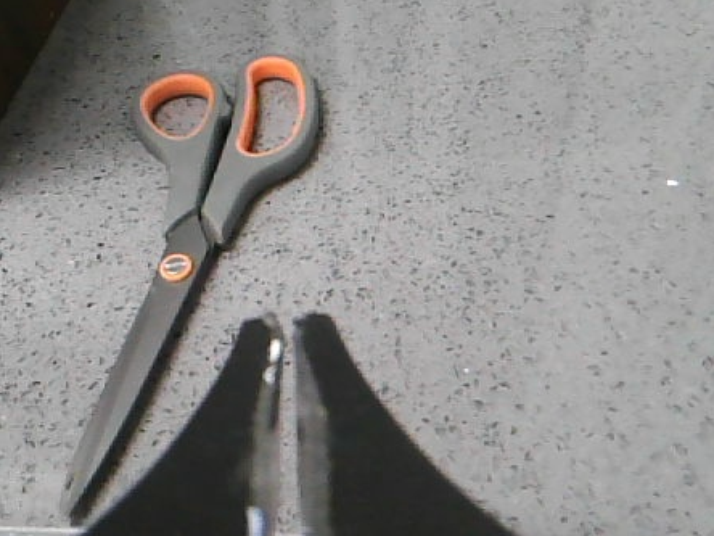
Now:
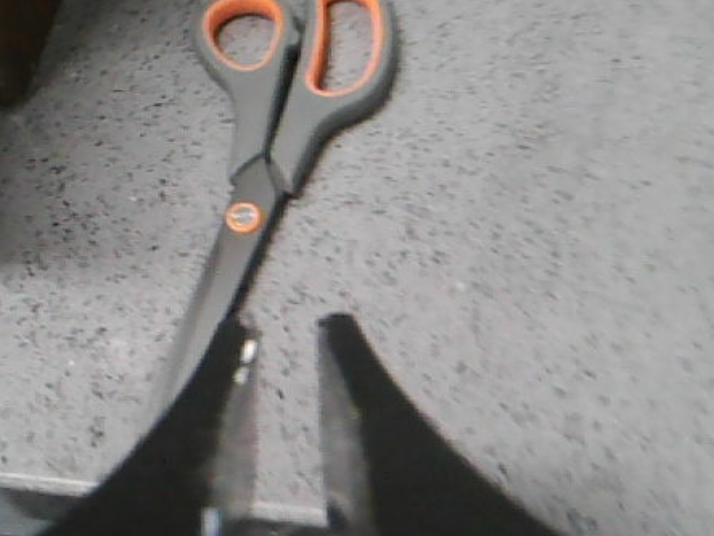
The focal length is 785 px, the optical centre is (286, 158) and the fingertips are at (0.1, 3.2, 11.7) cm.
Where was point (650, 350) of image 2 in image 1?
[560, 359]
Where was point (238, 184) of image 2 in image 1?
[171, 239]
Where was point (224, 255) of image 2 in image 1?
[156, 303]
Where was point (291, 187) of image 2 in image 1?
[222, 239]
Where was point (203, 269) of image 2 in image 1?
[136, 319]
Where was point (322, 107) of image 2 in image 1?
[251, 166]
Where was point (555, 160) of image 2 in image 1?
[467, 202]
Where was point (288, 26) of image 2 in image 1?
[220, 101]
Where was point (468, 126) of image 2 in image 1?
[388, 178]
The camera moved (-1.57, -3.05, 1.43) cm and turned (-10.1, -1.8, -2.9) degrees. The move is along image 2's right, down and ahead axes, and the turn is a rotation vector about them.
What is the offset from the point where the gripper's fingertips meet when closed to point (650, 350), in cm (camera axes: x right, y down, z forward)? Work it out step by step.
Same point in image 1: (560, 359)
Lens distortion: small
Corrected for the turn = (560, 359) rotated by (10.1, 1.8, 2.9) degrees = (572, 232)
Disparity in y = 232 − 350 = -118 px
Pixels from centre = 232 − 158 = 74 px
Depth = (focal length × move down − pixels from centre × move ahead) ÷ disparity = (785 × (-3.05) − 74 × 1.43) ÷ (-118) = (-2394.25 − 105.82) ÷ (-118) = -2500.07 ÷ (-118) = 21.2 cm
Right of the camera ≈ 9.7 cm
Down from the camera ≈ 5.1 cm
From the fingertips = (right, down, depth) − fingertips = (9.7, 5.1, 21.2) − (0.1, 3.2, 11.7) = (9.6, 1.9, 9.5) cm
Between the fingers? no
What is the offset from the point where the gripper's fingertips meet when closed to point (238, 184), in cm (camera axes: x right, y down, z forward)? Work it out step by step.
Same point in image 1: (171, 239)
Lens distortion: small
Corrected for the turn = (171, 239) rotated by (10.1, 1.8, 2.9) degrees = (196, 95)
Disparity in y = 95 − 184 = -89 px
Pixels from centre = 95 − 158 = -63 px
Depth = (focal length × move down − pixels from centre × move ahead) ÷ disparity = (785 × (-3.05) − (-63) × 1.43) ÷ (-89) = (-2394.25 − (-90.09)) ÷ (-89) = -2304.16 ÷ (-89) = 25.9 cm
Right of the camera = (x − centre x) × depth ÷ focal length = (238 − 286) × 25.9 ÷ 785 = -1.6 cm
Down from the camera = (y − centre y) × depth ÷ focal length = (184 − 158) × 25.9 ÷ 785 = 0.9 cm
From the fingertips = (right, down, depth) − fingertips = (-1.6, 0.9, 25.9) − (0.1, 3.2, 11.7) = (-1.7, -2.3, 14.2) cm
Between the fingers? no
